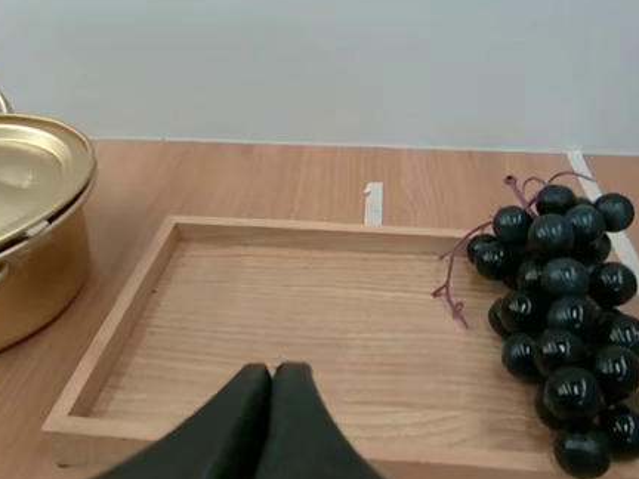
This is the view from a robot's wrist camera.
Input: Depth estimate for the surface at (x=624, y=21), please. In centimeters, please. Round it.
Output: 40 cm
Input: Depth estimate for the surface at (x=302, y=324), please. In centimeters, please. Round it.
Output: 31 cm
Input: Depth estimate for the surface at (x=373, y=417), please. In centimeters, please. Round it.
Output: 26 cm
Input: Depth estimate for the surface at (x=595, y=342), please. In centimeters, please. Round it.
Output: 24 cm
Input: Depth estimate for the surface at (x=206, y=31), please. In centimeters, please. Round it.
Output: 44 cm
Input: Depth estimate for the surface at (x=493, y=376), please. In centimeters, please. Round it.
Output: 28 cm
